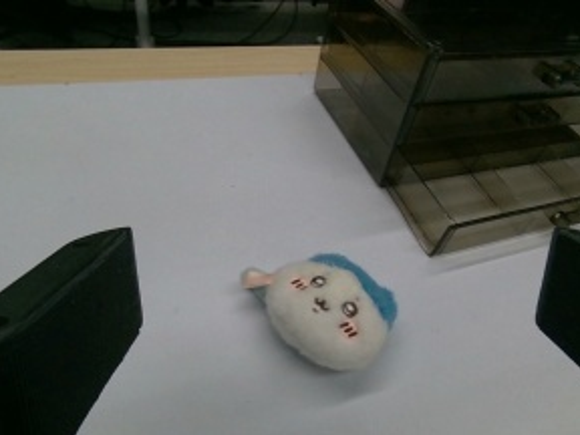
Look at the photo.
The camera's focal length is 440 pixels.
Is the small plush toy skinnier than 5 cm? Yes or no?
No
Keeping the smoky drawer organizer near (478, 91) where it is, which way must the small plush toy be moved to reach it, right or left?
Right
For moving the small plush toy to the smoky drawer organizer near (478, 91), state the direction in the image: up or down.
Up
